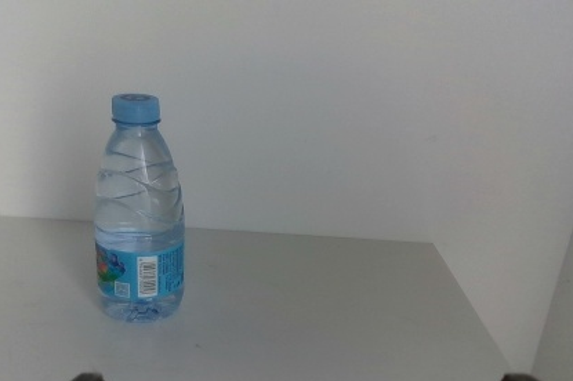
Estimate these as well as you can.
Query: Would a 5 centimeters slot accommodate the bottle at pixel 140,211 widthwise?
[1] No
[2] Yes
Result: [1]
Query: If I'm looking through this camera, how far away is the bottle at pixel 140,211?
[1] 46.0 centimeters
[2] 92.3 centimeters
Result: [1]
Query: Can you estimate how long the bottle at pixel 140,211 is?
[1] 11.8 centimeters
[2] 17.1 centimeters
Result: [2]
